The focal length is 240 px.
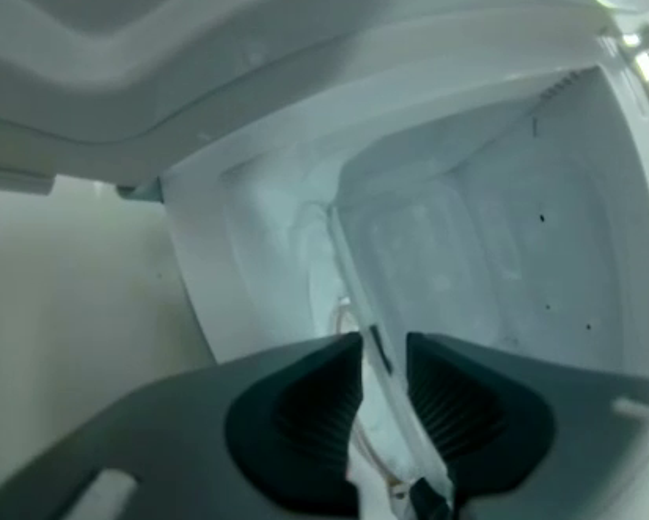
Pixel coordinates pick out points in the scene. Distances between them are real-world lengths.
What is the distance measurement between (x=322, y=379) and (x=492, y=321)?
1.022 ft

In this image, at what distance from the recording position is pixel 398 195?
0.965 feet

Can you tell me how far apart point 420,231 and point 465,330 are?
6.21 inches

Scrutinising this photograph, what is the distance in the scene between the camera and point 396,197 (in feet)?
0.967

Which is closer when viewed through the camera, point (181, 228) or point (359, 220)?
point (181, 228)

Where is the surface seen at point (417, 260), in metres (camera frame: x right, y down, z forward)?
(0.123, 0.002, 0.300)

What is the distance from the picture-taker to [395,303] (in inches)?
12.24

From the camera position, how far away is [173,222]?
0.303 ft

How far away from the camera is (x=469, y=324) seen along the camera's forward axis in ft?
0.952

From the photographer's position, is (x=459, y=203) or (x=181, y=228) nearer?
(x=181, y=228)

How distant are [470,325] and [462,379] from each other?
0.286m

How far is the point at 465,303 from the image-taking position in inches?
11.37

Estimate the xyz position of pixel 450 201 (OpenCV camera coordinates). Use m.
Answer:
(0.167, -0.076, 0.278)

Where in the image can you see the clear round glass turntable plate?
(357,291)

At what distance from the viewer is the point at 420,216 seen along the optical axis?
0.292 metres

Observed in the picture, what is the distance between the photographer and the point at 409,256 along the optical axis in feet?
0.990

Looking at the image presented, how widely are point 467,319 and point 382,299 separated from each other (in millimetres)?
125
